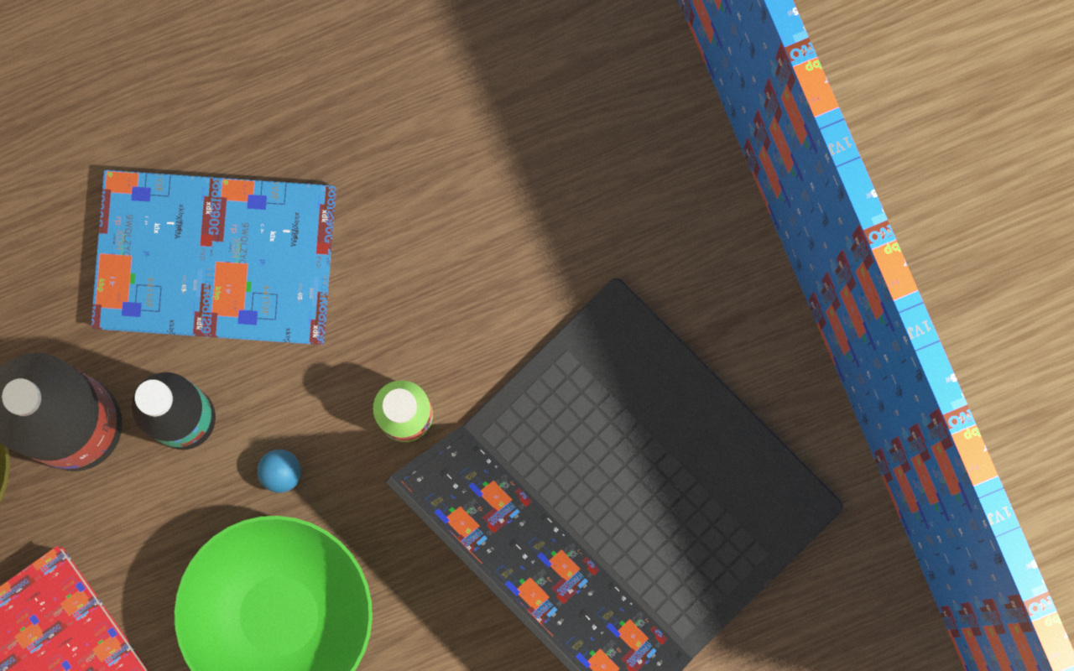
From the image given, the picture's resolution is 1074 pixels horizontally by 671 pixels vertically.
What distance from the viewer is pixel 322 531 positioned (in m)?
2.995

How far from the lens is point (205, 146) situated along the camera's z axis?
10.158 ft

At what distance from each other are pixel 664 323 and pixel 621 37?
0.273m

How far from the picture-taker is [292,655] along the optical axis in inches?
119.84

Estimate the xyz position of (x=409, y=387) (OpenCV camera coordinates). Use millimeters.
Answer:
(-115, 46, 2988)

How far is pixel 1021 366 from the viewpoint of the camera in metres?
4.000

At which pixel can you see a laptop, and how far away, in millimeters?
(618,494), 3048 millimeters

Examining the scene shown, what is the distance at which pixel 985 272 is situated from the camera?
4.011m

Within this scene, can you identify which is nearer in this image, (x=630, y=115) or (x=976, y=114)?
(x=630, y=115)

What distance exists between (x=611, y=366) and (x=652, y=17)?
332mm

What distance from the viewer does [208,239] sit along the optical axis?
10.067ft

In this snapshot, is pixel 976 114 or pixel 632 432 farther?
pixel 976 114

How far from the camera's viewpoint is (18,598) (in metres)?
3.024

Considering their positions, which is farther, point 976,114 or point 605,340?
point 976,114

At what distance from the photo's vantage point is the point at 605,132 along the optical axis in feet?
10.153

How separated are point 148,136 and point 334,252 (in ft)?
0.673

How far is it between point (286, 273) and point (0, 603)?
39.8 centimetres

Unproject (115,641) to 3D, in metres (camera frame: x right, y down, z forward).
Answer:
(-0.383, 0.278, 3.020)
